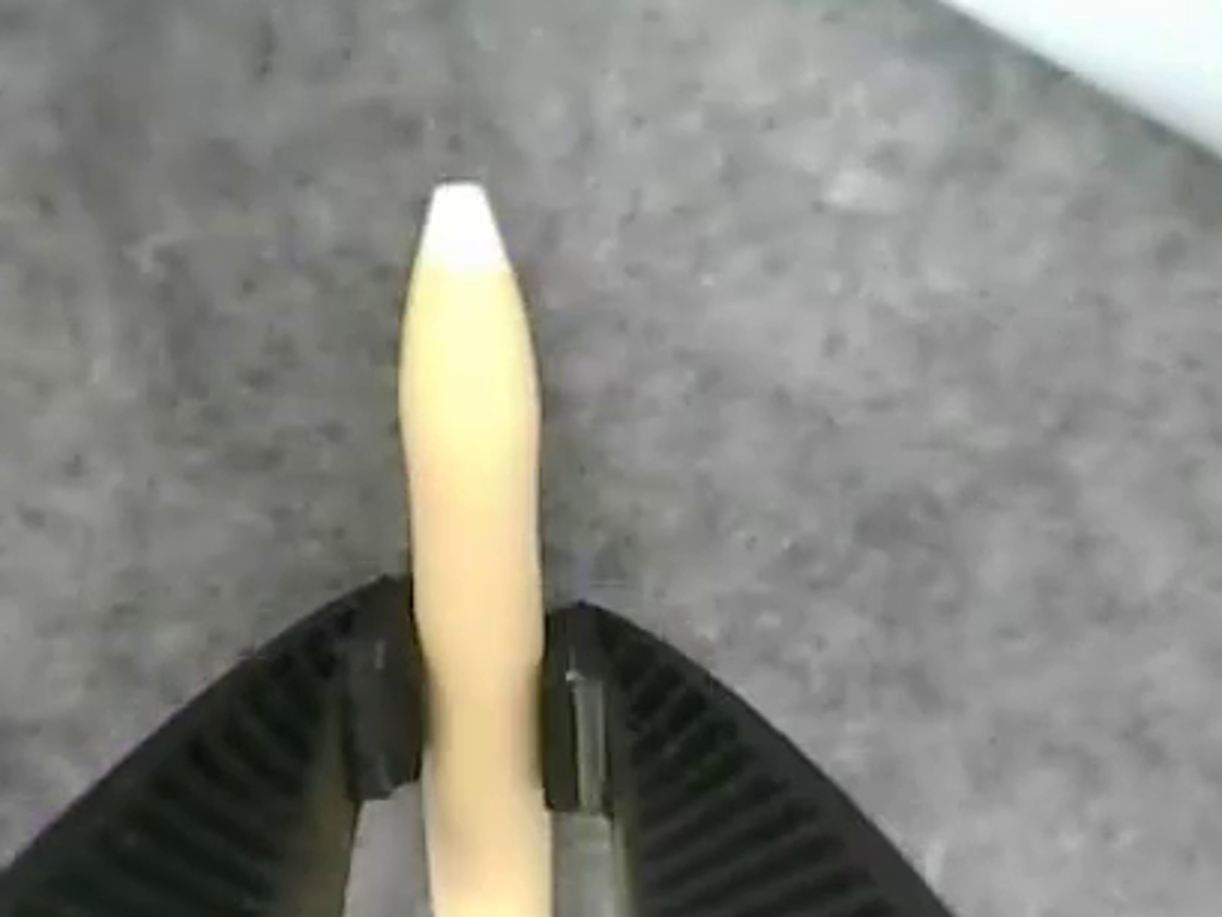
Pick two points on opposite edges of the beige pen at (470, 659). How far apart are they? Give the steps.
True span ≈ 1.0 cm
Edge pixels: (423, 661), (543, 658)
Apparent span = √((543 − 423)² + (661 − 658)²) = 120 px
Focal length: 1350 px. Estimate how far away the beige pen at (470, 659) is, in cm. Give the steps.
Depth = focal length × true span ÷ apparent span = 1350 × 1.0 ÷ 120 = 11.2 cm
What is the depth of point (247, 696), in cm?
10.6
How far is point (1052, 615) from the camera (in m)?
0.125
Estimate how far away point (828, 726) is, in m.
0.128
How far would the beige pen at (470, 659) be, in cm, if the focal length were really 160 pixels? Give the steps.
Depth = focal length × true span ÷ apparent span = 160 × 1.0 ÷ 120 = 1.3 cm
